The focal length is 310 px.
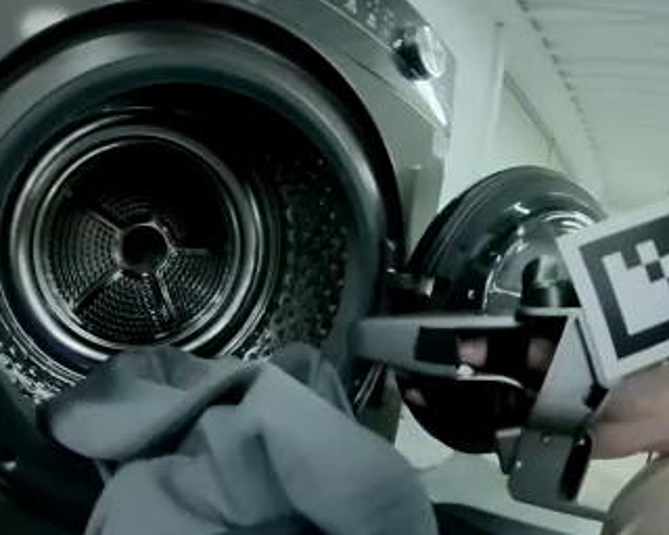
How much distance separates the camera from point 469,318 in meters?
0.142

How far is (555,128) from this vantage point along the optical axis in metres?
3.113

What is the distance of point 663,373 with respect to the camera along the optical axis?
0.101 metres

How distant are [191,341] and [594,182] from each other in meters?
6.117

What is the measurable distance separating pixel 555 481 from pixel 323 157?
0.330 meters

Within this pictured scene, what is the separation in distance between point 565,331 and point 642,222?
0.196 ft

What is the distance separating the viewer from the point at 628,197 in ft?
14.411

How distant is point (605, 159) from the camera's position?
3692mm

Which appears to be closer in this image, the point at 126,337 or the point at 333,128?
the point at 333,128

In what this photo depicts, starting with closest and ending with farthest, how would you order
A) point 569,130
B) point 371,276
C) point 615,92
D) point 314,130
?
1. point 314,130
2. point 371,276
3. point 615,92
4. point 569,130

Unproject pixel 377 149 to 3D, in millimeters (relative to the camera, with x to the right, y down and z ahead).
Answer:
(44, -131, 349)

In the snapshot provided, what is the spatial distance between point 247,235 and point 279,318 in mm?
205

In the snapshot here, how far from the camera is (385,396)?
0.441 metres

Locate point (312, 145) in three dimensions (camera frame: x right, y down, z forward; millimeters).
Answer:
(-23, -121, 319)

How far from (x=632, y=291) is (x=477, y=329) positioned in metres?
0.071

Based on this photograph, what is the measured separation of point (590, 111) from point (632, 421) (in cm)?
428.4

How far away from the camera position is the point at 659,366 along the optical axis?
10.3cm

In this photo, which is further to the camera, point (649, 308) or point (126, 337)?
point (126, 337)

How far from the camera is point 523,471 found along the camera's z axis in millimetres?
120

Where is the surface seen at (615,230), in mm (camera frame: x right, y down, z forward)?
(114, -22, 103)

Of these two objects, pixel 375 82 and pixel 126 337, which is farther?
pixel 126 337

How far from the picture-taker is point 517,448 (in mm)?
125

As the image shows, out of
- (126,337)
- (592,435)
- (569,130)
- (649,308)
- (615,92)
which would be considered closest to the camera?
(649,308)
